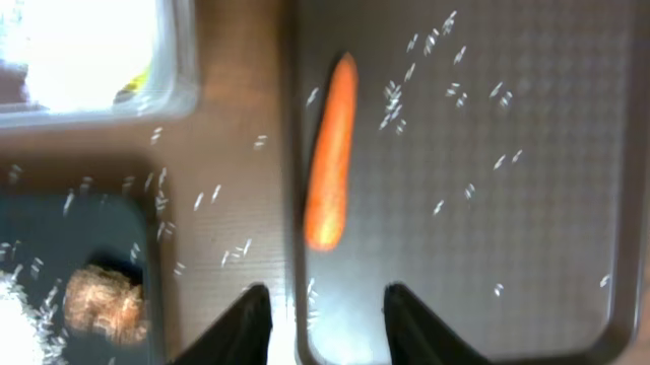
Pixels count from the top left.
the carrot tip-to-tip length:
0.14 m
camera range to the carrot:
0.23 m
